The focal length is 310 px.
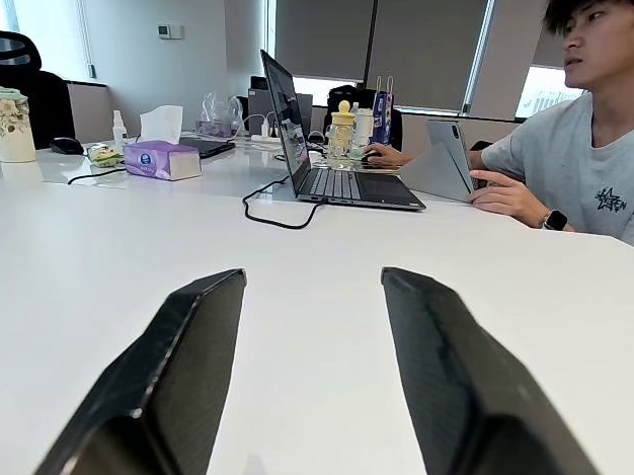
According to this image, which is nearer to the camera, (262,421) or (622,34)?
(262,421)

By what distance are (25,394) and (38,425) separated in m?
0.028

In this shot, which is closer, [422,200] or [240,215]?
[240,215]

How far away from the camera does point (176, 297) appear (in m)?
0.072

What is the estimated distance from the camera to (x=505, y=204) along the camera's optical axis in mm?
624

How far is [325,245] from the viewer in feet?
1.322

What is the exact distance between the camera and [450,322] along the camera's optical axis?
0.063 m

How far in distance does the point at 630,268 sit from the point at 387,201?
0.370m

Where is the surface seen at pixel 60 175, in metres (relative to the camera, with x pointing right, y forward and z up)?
(-0.503, 0.611, 0.120)

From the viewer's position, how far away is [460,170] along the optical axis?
2.179 feet

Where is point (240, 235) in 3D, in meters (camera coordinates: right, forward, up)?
(-0.102, 0.412, 0.002)

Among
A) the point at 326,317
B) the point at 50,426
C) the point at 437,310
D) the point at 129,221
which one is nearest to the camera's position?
the point at 437,310

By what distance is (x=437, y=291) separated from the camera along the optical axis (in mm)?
73

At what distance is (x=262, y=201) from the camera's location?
1.857 feet

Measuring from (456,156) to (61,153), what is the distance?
3.160 ft

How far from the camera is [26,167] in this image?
25.40 inches

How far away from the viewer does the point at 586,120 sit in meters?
0.659

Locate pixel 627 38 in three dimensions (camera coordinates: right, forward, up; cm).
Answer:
(54.1, 53.5, 34.6)

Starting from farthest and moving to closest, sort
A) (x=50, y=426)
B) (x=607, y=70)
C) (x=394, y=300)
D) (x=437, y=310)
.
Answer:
(x=607, y=70) → (x=50, y=426) → (x=394, y=300) → (x=437, y=310)

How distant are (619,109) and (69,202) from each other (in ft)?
3.232

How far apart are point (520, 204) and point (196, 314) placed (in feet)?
2.298

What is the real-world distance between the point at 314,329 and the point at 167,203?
382 mm
